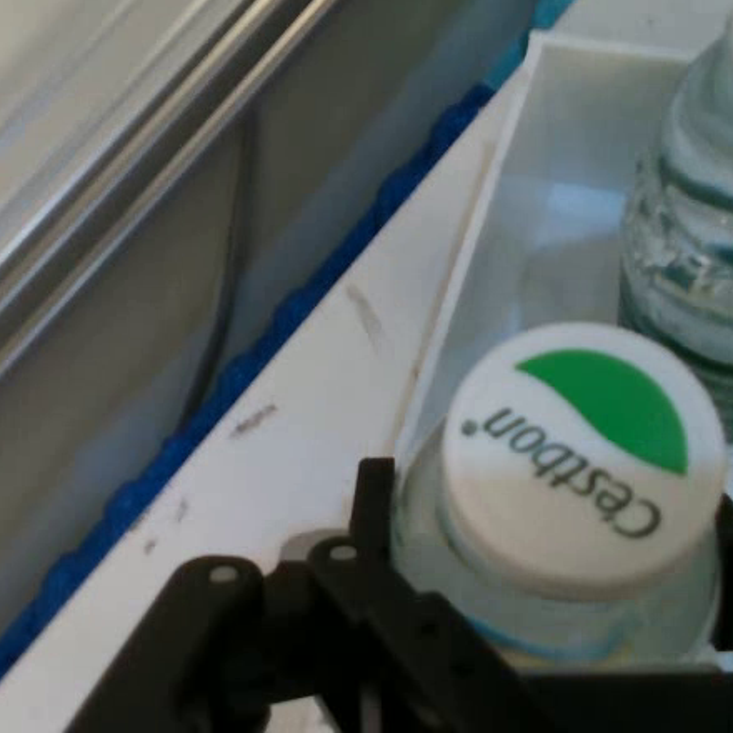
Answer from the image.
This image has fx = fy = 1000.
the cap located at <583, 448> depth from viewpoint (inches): 5.3
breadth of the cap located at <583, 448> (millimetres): 36
